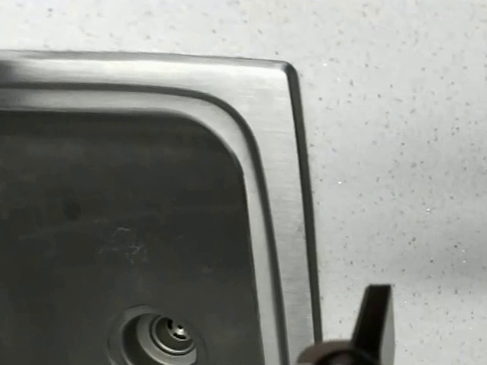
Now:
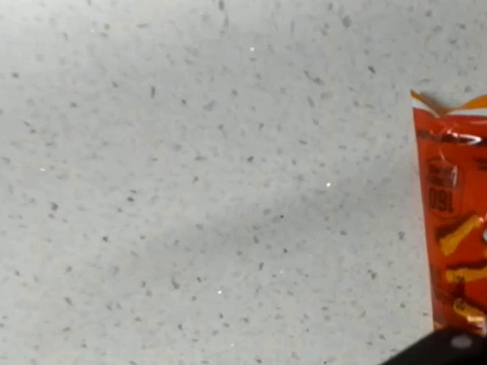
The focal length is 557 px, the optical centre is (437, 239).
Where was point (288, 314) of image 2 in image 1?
out of view
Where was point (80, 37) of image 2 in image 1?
[472, 171]
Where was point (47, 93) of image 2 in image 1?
[441, 190]
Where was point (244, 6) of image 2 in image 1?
out of view
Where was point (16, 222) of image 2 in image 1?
[389, 242]
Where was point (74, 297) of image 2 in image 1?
[399, 285]
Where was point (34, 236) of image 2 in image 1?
[395, 250]
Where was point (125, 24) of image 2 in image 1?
out of view
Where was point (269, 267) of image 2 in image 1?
out of view
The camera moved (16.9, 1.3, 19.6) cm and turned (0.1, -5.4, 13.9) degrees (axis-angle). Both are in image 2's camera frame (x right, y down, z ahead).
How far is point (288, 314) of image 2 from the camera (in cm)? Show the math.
In image 1: out of view, so can't triangulate
Depth: about 22.7 cm
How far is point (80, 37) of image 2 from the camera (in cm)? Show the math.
In image 1: (472, 171)
Lens distortion: small
Without the rotation = (472, 171) rotated by (-0.1, 5.4, -13.9) degrees = (507, 159)
Parallax in x = 507 - 80 = 427 px
Pixels from centre = 507 - 437 = 70 px
Depth = (focal length * move right - pixels from centre * move ahead) / parallax = (557 * 16.9 - 70 * 19.6) / 427 = (9413.3 - 1372) / 427 = 8041.3 / 427 = 18.8 cm
